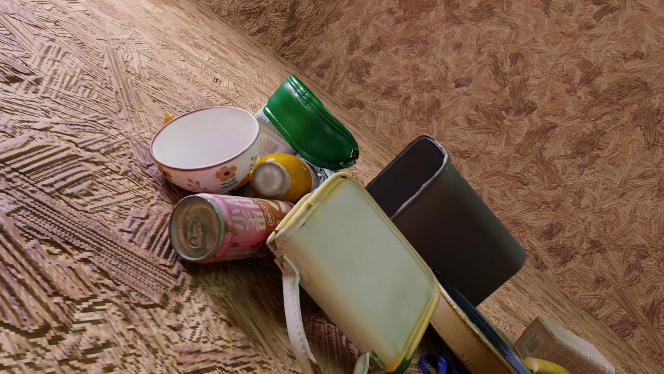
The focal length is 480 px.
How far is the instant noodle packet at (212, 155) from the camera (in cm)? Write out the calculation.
Endpoints: (151, 148), (260, 148)
True size ≈ 13.8 cm
Size in pixels = 260 - 151 = 109 px
Distance = focal length * true size / size in pixels = 480 * 13.8 / 109 = 60.8 cm
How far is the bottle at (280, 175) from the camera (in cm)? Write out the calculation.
Endpoints: (250, 178), (318, 178)
True size ≈ 8.4 cm
Size in pixels = 318 - 250 = 68 px
Distance = focal length * true size / size in pixels = 480 * 8.4 / 68 = 59.3 cm
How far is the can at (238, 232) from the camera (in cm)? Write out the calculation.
Endpoints: (169, 219), (275, 228)
True size ≈ 10.0 cm
Size in pixels = sqrt((275 - 169)^2 + (228 - 219)^2) = 106 px
Distance = focal length * true size / size in pixels = 480 * 10.0 / 106 = 45.3 cm
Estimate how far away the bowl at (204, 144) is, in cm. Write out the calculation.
Endpoints: (150, 149), (260, 149)
True size ≈ 11.8 cm
Size in pixels = 260 - 150 = 110 px
Distance = focal length * true size / size in pixels = 480 * 11.8 / 110 = 51.5 cm
